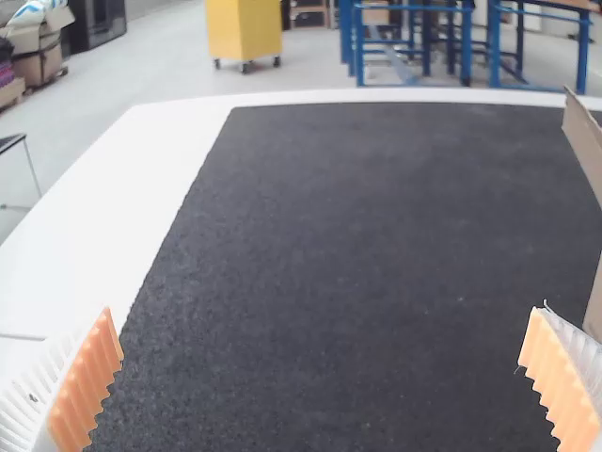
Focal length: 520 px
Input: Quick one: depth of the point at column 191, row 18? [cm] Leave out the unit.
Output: 721.0
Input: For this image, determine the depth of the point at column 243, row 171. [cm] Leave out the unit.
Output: 68.6
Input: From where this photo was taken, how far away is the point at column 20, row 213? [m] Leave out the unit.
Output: 2.113
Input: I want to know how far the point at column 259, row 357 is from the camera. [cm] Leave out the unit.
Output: 37.9
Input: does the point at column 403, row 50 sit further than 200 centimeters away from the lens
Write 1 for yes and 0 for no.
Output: 1
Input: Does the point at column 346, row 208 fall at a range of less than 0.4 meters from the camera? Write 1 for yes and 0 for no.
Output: 0
